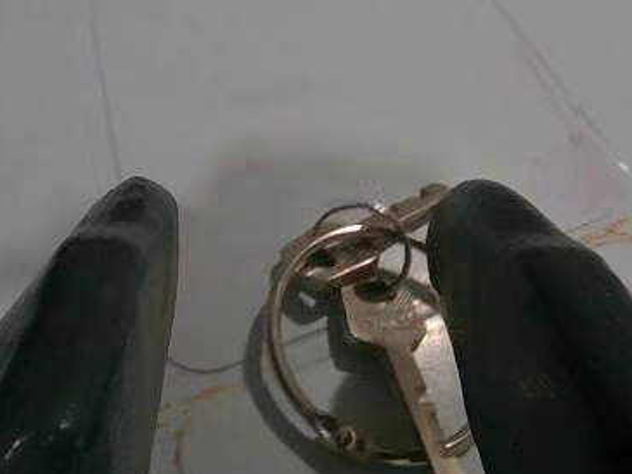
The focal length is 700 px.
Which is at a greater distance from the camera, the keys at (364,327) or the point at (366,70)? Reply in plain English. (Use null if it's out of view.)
The point at (366,70) is farther.
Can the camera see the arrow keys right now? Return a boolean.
False
